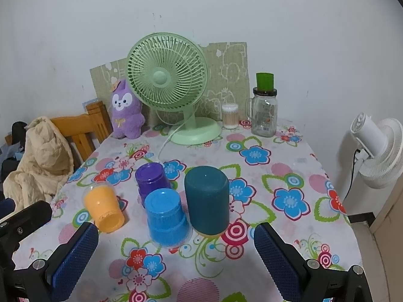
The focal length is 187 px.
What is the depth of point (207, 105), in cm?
63.2
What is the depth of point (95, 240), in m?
0.104
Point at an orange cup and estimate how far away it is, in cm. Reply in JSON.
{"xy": [104, 207], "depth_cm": 31.1}
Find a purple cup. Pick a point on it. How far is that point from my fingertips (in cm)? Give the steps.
Where the fingertips would meet: pixel (177, 222), depth ≈ 12.9 cm
Purple cup: pixel (152, 180), depth ≈ 31.1 cm
Forward = object depth - fingertip depth = 31.1 - 12.9 = 18.2 cm
Right of the fingertips ≈ -4.1 cm
Down from the fingertips ≈ -2.0 cm
Total distance = sqrt(forward^2 + right^2 + down^2) = sqrt(18.2^2 + (-4.1)^2 + (-2.0)^2) = 18.8 cm
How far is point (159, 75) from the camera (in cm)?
39.3
